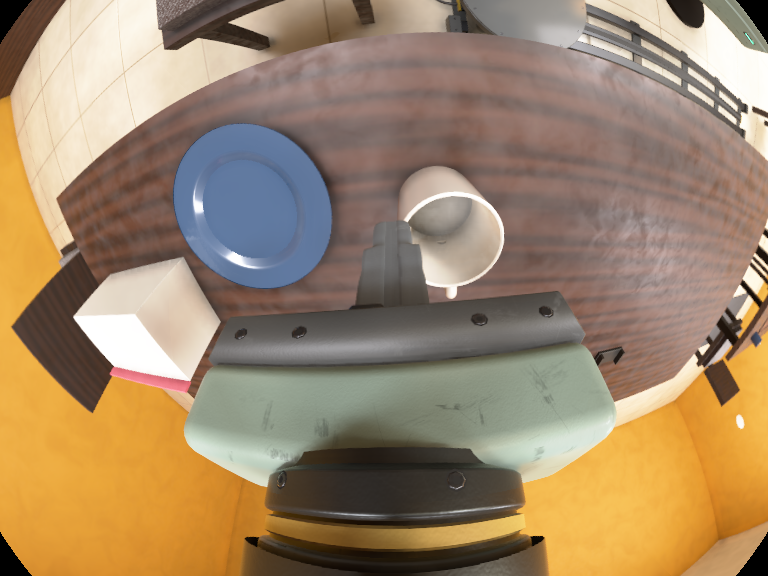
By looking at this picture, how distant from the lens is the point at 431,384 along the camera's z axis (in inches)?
2.24

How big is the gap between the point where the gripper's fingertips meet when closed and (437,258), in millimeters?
125

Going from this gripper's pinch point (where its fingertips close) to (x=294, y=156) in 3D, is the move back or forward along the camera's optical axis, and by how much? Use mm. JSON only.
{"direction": "forward", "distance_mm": 85}

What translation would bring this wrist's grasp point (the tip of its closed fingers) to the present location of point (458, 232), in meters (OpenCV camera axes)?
(0.079, -0.032, 0.138)

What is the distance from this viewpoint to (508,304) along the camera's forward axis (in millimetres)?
73

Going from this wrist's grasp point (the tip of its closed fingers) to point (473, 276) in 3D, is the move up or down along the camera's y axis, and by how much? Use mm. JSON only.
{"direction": "down", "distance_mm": 21}

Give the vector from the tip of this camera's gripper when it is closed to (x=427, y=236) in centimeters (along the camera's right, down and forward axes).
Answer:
(4.5, -2.8, 14.8)

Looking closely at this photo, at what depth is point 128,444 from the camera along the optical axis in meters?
1.656

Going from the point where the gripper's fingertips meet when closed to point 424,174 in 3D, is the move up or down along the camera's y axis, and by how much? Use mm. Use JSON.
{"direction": "up", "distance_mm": 77}

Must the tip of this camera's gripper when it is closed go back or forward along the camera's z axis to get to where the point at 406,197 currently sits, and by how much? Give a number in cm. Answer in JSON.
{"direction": "forward", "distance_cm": 7.2}

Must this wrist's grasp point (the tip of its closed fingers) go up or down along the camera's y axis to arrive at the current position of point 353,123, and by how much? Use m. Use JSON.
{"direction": "up", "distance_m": 0.133}

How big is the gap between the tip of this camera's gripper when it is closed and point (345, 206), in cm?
15.7

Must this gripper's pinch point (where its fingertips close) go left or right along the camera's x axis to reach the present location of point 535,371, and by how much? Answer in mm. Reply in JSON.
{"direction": "right", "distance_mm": 29}

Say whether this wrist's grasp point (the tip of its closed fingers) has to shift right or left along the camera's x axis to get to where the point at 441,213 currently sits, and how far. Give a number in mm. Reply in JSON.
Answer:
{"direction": "right", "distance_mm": 59}

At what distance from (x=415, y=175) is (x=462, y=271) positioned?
0.347 feet

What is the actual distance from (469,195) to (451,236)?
4.48 inches

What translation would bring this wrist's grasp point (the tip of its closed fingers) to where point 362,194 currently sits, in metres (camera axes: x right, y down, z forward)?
(-0.029, -0.071, 0.127)

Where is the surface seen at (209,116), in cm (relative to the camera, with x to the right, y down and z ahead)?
(-19.5, -19.2, 22.1)

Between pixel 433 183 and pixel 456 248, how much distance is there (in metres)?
0.088

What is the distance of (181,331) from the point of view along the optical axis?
32.4 centimetres
